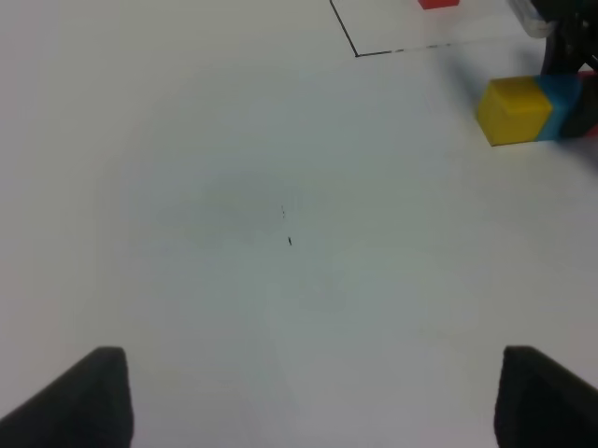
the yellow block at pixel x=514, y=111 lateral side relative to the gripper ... right
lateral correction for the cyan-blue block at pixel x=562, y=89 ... right
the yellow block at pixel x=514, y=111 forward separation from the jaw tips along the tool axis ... 34.1 cm
